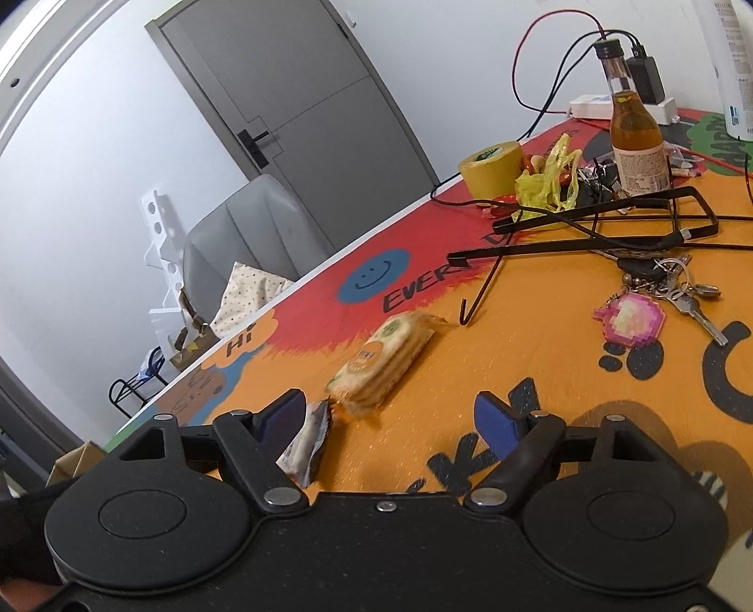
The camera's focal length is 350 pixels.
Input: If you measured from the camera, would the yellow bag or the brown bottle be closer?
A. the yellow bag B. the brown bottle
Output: B
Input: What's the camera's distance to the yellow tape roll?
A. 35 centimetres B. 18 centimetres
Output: A
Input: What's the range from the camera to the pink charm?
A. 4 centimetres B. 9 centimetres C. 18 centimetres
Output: C
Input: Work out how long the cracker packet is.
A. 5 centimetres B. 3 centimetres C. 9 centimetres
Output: C
